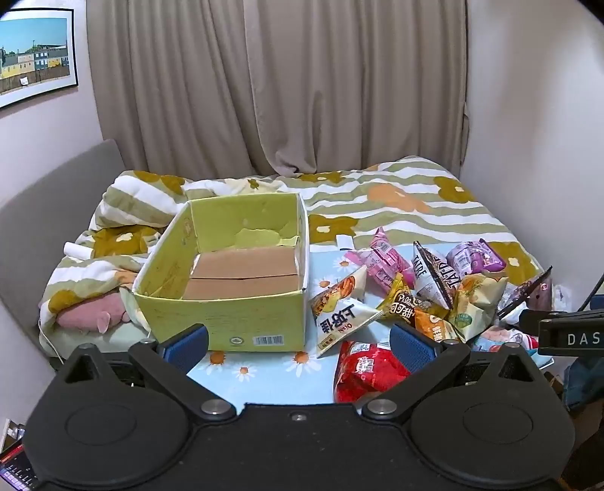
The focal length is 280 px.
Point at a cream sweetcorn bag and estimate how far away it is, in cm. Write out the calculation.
Pixel: (340, 312)
Edge pixels: (327, 289), (355, 331)
Apparent span = √((355 - 327)² + (331 - 289)²) = 50 px
Actual span ≈ 7.5 cm
Distance from the camera = focal length × actual span / apparent span = 280 × 7.5 / 50 = 42.0 cm
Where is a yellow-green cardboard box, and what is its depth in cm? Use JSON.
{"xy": [208, 224], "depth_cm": 59.5}
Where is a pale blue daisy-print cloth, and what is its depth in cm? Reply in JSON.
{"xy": [301, 377], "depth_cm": 38.8}
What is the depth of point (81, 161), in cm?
101.1
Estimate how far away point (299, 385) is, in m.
0.378
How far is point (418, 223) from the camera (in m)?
0.940
